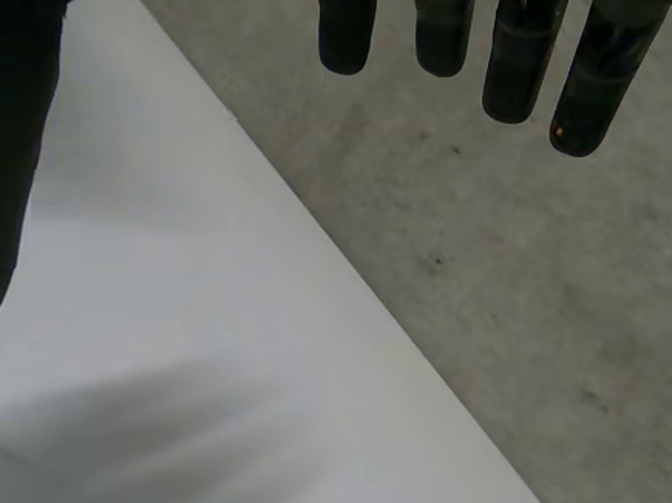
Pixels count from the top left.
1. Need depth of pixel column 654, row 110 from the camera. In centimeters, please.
58.1 centimeters
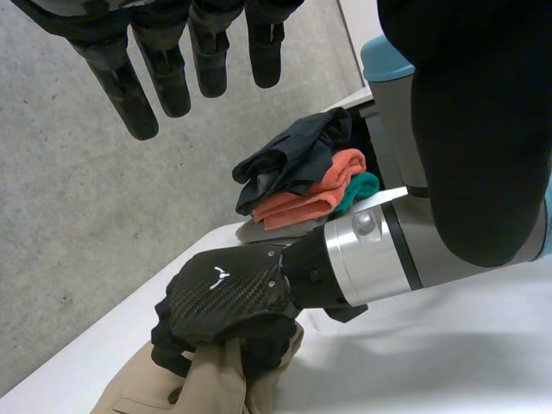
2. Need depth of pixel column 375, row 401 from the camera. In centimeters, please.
27.9 centimeters
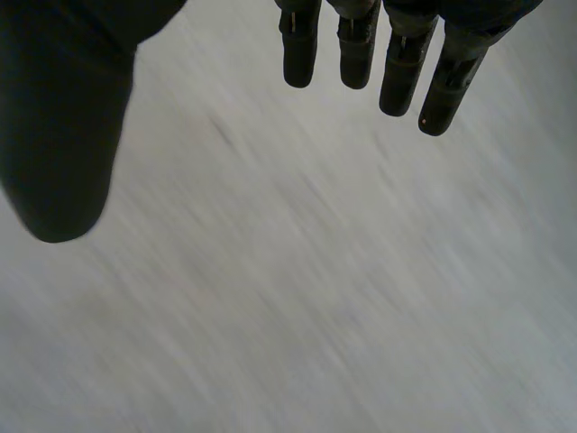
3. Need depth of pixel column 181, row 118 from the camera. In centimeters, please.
58.9 centimeters
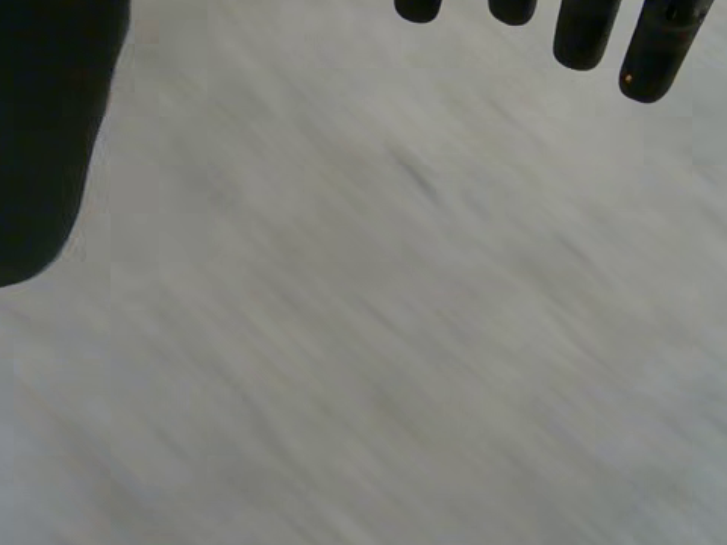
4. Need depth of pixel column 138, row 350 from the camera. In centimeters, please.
57.4 centimeters
